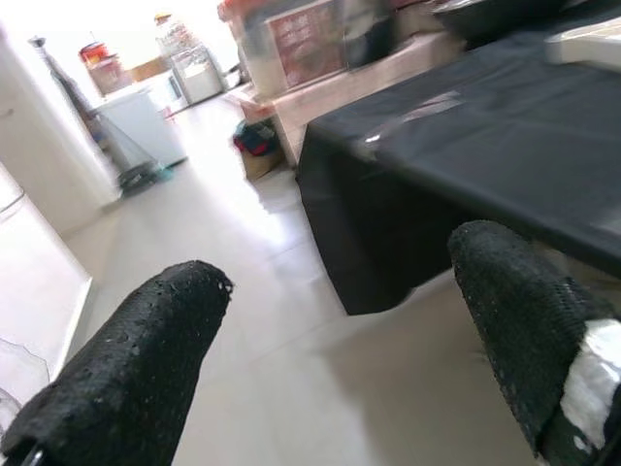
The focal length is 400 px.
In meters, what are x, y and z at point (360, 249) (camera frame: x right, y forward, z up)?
(0.105, 0.870, -0.032)

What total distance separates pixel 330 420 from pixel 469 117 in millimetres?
728

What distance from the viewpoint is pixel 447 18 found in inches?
33.99

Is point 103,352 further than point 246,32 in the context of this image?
No

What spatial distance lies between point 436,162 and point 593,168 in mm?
142

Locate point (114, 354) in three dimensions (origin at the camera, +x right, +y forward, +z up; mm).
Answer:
(-31, 63, -19)

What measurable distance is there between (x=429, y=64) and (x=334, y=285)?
2.119 ft

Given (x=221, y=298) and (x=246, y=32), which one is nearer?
(x=221, y=298)

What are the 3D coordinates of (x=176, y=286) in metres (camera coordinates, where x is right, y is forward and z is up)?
(-0.028, 0.082, -0.011)

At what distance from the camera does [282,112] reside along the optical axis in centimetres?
103.6

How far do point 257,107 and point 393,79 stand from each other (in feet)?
1.240

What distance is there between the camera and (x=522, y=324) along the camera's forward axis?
7.2 centimetres

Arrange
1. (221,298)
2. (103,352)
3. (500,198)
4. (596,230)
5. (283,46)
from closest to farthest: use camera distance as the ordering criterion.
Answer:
(103,352) < (221,298) < (596,230) < (500,198) < (283,46)

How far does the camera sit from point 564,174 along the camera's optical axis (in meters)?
0.334

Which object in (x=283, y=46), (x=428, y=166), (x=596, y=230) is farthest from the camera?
(x=283, y=46)

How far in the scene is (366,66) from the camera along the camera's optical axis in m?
1.039

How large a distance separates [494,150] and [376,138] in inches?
6.87

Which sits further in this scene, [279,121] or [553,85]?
[279,121]

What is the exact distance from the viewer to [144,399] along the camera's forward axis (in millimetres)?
64

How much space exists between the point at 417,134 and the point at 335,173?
29.5 cm

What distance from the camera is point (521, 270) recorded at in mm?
74

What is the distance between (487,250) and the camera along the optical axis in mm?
86

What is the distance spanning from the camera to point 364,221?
0.845 meters
